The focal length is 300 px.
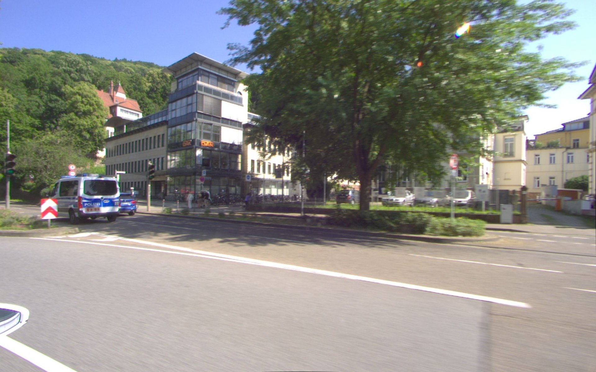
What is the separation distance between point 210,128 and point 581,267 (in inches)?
1580

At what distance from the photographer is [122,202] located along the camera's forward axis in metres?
16.0

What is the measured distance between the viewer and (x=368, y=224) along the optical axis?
13.3 meters

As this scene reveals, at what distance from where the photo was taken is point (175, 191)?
41149 mm

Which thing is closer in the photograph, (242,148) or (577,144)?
(242,148)

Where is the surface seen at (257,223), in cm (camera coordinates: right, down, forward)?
(-212, 160, 1579)

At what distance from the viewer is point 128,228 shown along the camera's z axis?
13088mm

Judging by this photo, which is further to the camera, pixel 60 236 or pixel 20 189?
pixel 20 189

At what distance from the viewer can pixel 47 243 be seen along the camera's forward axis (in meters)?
9.25

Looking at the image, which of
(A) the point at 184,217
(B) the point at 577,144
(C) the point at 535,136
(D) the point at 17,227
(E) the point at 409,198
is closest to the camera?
(D) the point at 17,227

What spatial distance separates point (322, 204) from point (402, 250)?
17.1 metres

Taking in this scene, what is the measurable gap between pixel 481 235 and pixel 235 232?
9.59 m

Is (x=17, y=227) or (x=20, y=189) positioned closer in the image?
(x=17, y=227)

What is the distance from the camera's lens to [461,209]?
21.8 metres

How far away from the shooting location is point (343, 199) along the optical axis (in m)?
27.7

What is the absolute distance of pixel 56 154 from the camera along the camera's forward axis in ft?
120

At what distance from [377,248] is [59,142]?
43.1m

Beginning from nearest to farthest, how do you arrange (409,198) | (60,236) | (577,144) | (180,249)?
1. (180,249)
2. (60,236)
3. (409,198)
4. (577,144)

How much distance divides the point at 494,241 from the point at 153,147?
4749 cm

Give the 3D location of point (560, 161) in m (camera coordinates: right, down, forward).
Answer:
(43.93, -4.92, 51.12)

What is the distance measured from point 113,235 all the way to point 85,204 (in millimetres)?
5214

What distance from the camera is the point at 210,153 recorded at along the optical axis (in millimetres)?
41336

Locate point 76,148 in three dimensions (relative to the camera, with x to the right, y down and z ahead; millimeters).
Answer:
(-23780, -4470, 32663)
